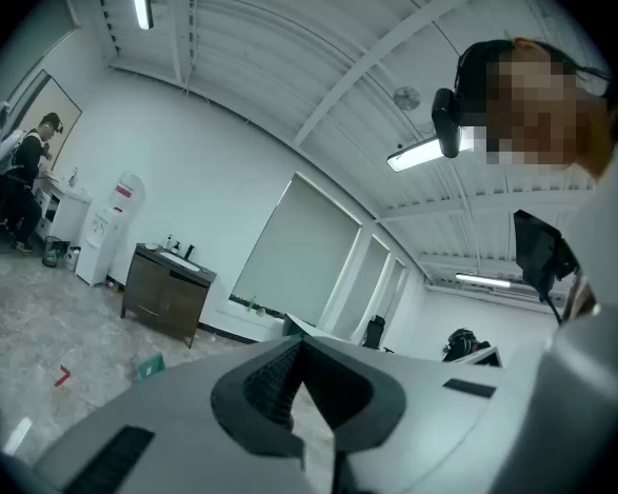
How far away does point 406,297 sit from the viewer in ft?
12.025

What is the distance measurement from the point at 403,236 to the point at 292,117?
9.966ft

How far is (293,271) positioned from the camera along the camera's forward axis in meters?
2.422

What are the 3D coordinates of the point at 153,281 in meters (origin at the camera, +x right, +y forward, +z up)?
(-1.426, 1.066, -0.297)

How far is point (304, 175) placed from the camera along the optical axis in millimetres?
2344

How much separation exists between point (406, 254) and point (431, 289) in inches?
60.10

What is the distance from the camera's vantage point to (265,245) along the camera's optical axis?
87.11 inches

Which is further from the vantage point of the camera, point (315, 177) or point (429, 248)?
point (429, 248)

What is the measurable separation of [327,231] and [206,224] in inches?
72.78

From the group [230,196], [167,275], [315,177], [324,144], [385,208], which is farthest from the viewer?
[385,208]

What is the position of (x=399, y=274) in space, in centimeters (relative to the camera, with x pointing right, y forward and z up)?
(228.4, 369.5, -66.3)

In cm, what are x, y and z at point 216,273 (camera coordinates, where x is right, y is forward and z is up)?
(-114.3, 176.9, -31.6)

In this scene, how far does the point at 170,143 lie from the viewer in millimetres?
1443

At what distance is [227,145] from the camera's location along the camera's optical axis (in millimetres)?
1806

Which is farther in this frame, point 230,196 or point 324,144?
point 324,144

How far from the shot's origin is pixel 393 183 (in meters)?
2.195

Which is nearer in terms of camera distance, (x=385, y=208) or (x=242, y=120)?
(x=242, y=120)

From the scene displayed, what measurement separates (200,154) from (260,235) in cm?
134.5

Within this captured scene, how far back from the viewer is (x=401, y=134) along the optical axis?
1.448m

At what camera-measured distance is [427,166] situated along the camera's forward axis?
1.625 m

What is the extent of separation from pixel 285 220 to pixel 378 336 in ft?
9.526

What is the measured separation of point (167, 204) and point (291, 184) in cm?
171.6

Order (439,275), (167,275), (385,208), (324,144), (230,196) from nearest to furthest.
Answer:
(167,275)
(230,196)
(324,144)
(385,208)
(439,275)
